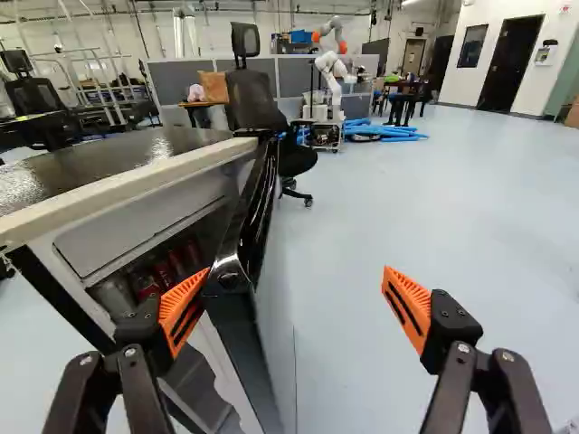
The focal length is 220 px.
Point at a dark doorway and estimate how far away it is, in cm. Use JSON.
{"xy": [519, 32], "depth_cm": 464.4}
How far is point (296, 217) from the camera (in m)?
1.698
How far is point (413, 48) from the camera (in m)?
6.765
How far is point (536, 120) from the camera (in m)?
4.799
